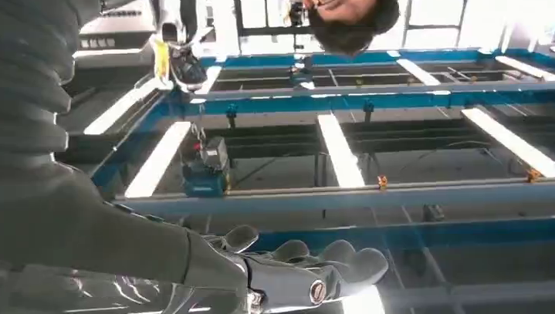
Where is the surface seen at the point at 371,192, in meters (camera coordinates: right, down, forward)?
(0.706, 0.265, 2.460)

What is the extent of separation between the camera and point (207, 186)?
2275mm

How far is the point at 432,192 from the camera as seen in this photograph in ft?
8.168

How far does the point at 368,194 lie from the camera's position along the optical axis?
2.460m

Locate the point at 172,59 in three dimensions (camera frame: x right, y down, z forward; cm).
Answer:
(-60.5, -56.4, 197.9)

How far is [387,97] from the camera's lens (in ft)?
14.218

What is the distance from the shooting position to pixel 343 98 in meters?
4.310

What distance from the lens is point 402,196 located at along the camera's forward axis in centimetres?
248.3

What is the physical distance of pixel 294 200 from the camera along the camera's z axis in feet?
7.948

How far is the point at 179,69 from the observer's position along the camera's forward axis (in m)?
2.014

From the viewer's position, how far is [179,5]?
1.657m
